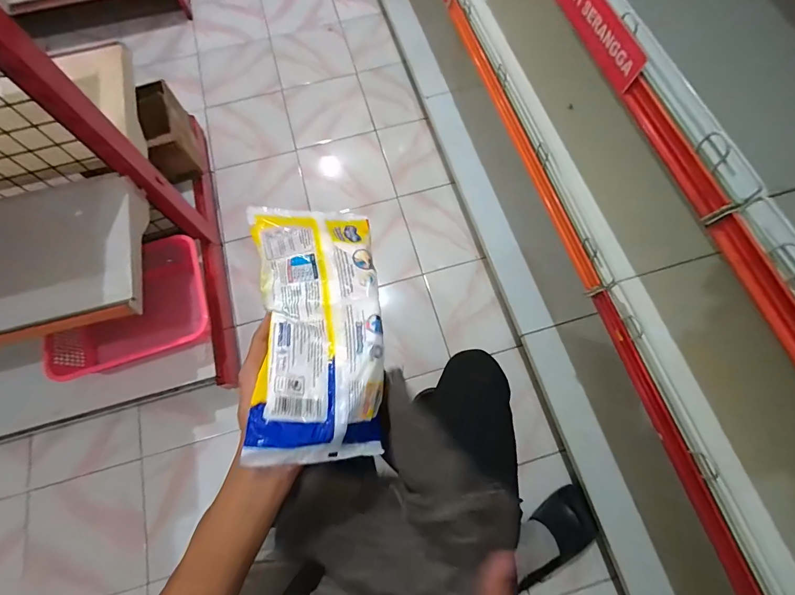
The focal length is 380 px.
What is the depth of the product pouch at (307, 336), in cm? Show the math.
Edge pixels: (310, 211), (309, 465)
Physical span ≈ 27.3 cm
Span in the image = √((310 - 309)² + (465 - 211)²) = 254 px
Depth = focal length × physical span / span in the image = 380 × 27.3 / 254 = 40.8 cm
